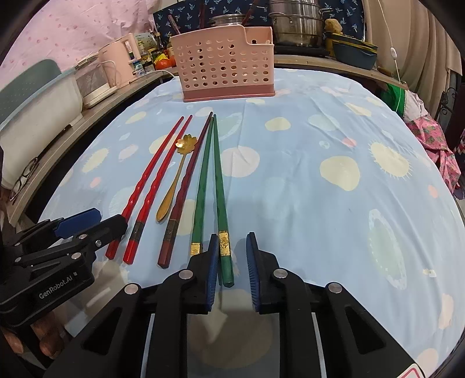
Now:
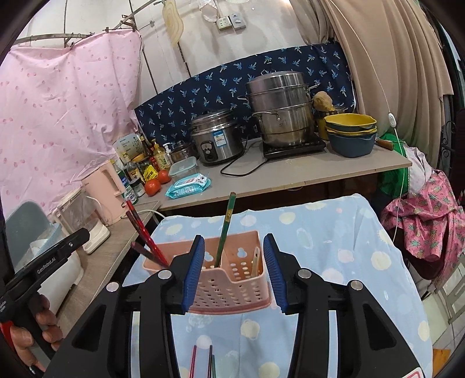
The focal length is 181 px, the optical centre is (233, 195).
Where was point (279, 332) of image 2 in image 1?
[284, 104]
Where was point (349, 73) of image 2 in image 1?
[363, 16]
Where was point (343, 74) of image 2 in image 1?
[358, 15]
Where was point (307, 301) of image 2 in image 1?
on the gripper
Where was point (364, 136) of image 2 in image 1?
[364, 50]
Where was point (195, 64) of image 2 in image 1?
out of view
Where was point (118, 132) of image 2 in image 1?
[135, 29]
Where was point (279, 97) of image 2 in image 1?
[294, 6]
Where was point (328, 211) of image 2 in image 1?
[326, 74]
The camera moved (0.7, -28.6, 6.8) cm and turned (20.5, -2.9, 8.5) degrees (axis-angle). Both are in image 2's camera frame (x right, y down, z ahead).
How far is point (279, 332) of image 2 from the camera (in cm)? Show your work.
In image 1: (284, 104)
Lens distortion: too large to triangulate
Estimated depth ≈ 22.7 cm
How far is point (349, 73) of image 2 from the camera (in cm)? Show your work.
In image 1: (363, 16)
Lens distortion: too large to triangulate
Estimated depth ≈ 68.3 cm
